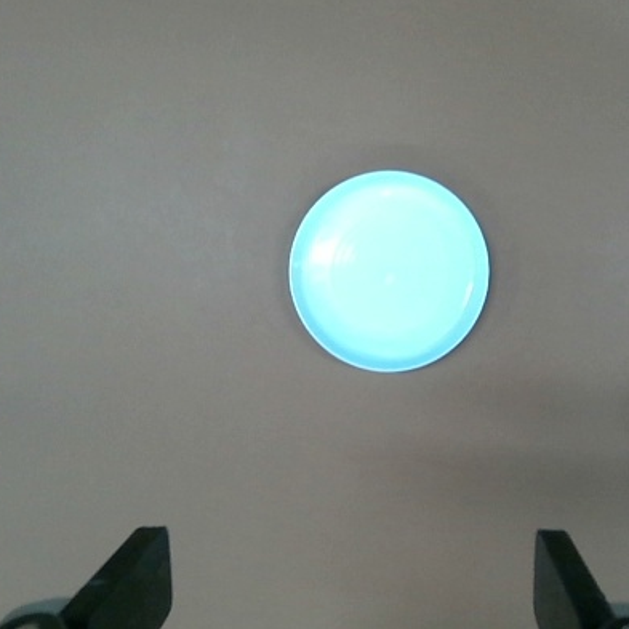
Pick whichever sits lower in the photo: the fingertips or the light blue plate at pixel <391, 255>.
the fingertips
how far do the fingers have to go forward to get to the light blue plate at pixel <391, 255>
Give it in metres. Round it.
around 0.43 metres
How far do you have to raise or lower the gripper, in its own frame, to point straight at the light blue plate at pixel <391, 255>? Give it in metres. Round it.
up: 0.10 metres
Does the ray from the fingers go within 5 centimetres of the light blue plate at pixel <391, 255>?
no
